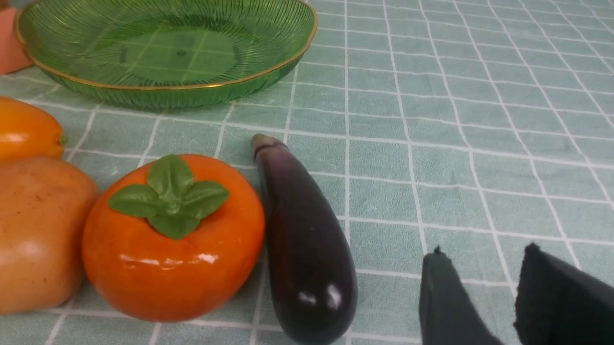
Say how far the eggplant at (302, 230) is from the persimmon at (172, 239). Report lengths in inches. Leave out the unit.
2.3

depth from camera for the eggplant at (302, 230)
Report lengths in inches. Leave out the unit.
8.0

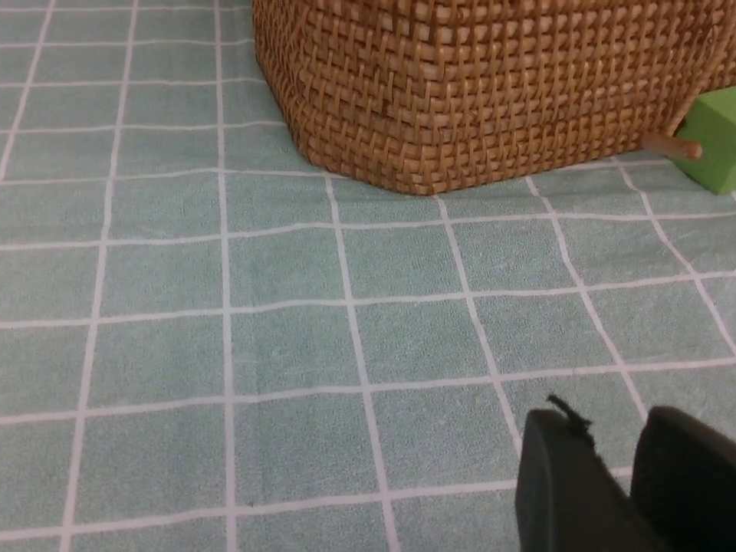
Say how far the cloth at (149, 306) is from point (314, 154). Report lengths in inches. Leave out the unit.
4.2

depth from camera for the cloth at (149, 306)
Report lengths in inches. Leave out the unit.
10.1

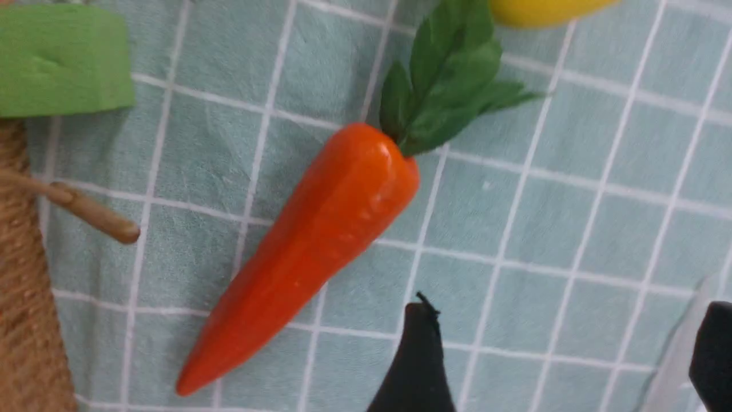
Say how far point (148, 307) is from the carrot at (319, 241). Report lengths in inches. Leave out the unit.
3.5

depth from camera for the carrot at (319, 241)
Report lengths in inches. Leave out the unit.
8.0

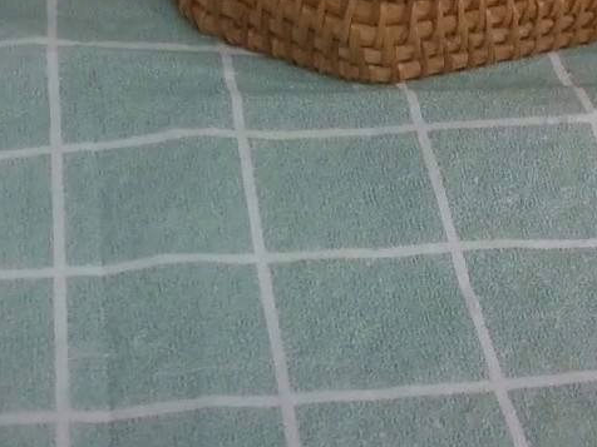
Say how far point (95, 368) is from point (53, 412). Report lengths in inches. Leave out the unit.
0.5

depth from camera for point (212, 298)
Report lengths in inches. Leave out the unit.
10.1

